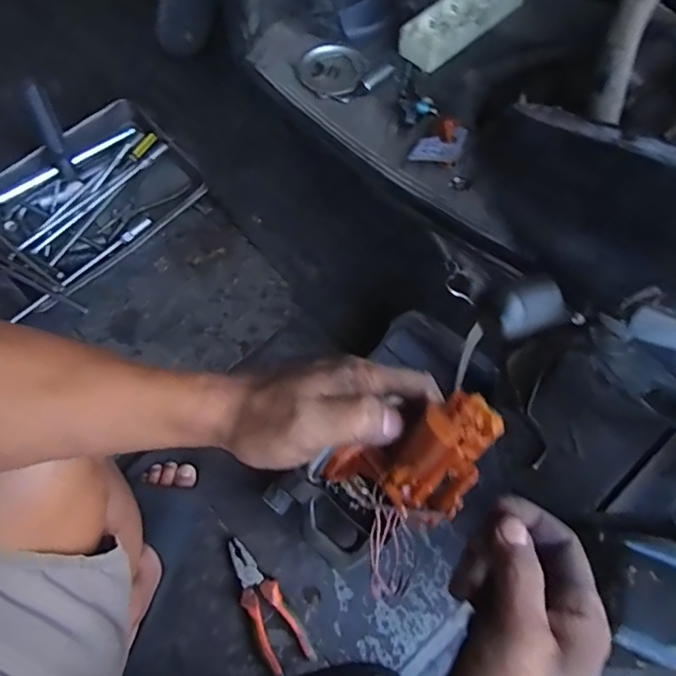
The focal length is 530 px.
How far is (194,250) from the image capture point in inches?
33.19

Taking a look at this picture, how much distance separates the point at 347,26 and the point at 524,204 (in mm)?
367

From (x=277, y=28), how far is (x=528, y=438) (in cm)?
66.2

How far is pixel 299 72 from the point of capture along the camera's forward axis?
0.655 metres

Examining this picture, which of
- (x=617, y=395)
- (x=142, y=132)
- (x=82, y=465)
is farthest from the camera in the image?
(x=142, y=132)

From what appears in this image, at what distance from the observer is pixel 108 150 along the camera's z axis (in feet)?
2.784

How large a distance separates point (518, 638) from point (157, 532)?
0.567m

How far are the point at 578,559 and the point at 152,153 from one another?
83.3cm

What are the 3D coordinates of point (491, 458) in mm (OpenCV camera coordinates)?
(220, 171, 770)

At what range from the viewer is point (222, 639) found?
26.99 inches

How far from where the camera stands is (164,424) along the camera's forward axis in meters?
0.303

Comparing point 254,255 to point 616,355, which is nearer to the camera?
point 616,355

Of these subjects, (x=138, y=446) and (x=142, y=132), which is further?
(x=142, y=132)

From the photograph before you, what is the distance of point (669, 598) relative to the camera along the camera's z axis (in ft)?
1.774

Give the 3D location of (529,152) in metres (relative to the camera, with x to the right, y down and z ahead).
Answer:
(0.176, -0.171, 0.480)

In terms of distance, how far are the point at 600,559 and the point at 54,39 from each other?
1223 millimetres

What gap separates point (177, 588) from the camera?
69.2 centimetres

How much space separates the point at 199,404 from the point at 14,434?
0.101 meters

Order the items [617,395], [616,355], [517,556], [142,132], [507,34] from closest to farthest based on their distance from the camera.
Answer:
[517,556] → [616,355] → [507,34] → [617,395] → [142,132]

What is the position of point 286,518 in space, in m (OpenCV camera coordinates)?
(-0.070, 0.245, 0.728)

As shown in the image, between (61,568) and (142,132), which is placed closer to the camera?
(61,568)

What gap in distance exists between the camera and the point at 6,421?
0.284 m

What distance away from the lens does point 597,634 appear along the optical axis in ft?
0.901
